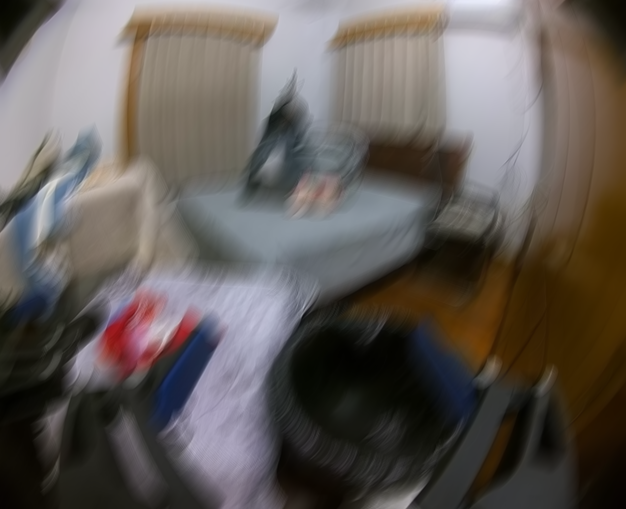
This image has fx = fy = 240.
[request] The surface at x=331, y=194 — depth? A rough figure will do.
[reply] 1.4 m
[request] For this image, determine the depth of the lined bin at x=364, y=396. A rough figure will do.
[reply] 0.4 m
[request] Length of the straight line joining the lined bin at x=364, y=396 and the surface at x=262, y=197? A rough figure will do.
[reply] 1.5 m
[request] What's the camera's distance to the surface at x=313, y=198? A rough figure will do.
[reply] 1.4 m
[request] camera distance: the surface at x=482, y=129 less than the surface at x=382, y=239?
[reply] no
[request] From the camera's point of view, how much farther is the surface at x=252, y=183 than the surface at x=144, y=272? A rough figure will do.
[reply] 1.1 m
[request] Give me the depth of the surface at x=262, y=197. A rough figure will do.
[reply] 1.7 m
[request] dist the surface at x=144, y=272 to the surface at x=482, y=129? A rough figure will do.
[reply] 2.6 m
